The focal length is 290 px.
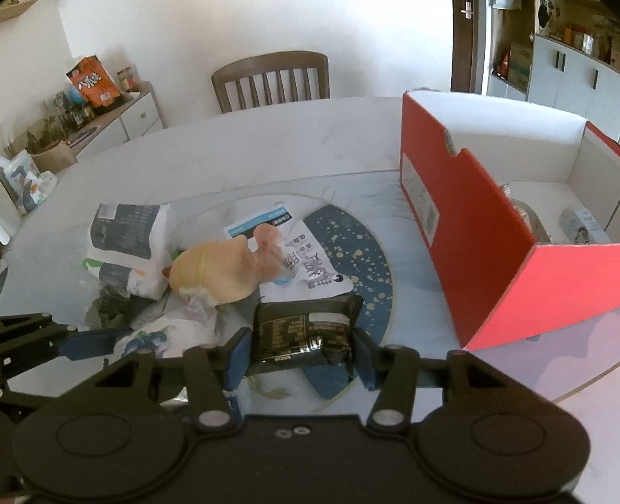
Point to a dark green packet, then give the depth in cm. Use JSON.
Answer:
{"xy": [304, 331], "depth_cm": 13.4}

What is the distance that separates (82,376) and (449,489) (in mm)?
291

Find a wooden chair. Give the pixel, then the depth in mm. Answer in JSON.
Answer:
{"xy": [271, 62], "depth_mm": 973}

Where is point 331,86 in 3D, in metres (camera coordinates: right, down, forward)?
(0.096, -0.699, 1.104)

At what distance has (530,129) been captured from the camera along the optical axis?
25.6 cm

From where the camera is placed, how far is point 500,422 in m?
0.05

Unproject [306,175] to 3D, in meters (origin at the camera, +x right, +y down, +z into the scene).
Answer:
(-0.004, -0.094, 0.354)

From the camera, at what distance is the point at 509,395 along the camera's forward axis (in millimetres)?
55

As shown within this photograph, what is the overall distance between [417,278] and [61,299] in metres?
0.39

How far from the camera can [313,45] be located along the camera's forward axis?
96.7 cm

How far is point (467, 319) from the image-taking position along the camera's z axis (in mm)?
174

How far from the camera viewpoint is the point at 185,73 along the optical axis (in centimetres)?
99.2

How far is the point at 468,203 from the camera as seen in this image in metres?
0.16

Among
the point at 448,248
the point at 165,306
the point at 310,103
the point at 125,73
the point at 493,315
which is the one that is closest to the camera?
the point at 493,315

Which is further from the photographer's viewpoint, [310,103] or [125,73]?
[125,73]

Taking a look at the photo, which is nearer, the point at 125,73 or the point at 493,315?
the point at 493,315

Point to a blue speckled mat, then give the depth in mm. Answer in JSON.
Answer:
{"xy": [356, 247], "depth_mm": 263}

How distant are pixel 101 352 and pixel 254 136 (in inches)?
15.74

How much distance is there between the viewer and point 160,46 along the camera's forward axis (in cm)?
87.9

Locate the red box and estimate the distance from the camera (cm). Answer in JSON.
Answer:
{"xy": [479, 247], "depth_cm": 15.6}

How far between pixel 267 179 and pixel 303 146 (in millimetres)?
91

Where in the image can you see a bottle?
(522, 215)

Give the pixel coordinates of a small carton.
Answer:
(581, 228)
